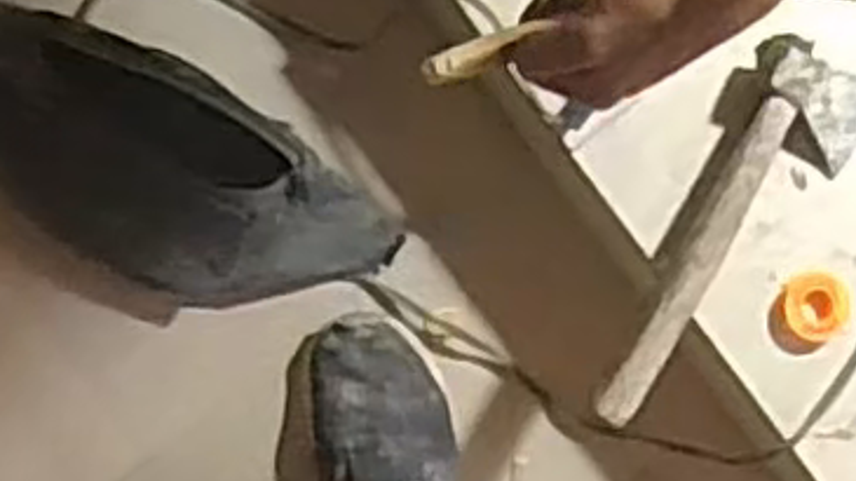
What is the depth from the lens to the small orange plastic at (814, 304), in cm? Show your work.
Edges: (814, 270), (814, 347)
Actual size across the line of sight ≈ 5.9 cm
Size in the image = 347 − 270 = 77 px
Focal length ≈ 1500 px
Distance from the camera = focal length × actual size / size in the image = 1500 × 5.9 / 77 = 114.9 cm
